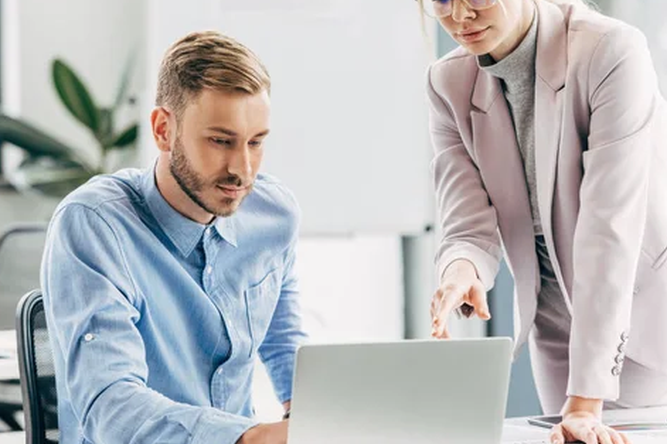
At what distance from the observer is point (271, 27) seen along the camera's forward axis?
591 centimetres

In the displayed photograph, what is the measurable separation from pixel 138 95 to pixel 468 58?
4418 millimetres

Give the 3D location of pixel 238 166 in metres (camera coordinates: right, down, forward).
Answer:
(-0.13, -0.08, 2.89)

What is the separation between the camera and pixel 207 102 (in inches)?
115

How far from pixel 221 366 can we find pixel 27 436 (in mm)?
350

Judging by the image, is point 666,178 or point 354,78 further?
point 354,78

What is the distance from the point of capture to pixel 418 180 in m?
6.21

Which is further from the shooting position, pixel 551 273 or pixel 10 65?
pixel 10 65

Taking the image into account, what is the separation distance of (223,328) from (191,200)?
0.21m

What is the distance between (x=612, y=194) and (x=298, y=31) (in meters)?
3.02

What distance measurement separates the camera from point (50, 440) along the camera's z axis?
325 cm

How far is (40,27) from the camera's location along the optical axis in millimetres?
7619

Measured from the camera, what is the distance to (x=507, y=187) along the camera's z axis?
10.8 ft

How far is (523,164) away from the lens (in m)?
3.29

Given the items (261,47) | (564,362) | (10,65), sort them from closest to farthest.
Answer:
(564,362) → (261,47) → (10,65)

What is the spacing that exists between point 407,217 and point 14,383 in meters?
1.26

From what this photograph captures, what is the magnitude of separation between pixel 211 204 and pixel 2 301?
3.23 metres

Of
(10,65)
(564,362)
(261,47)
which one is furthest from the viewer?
(10,65)

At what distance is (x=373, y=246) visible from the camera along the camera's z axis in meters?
6.63

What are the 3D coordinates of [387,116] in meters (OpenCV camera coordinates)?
(0.16, -0.31, 6.11)

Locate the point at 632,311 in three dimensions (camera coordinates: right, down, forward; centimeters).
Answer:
(46, 14, 325)

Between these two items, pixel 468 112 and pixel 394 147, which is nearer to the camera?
pixel 468 112

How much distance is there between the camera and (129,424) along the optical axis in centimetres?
262
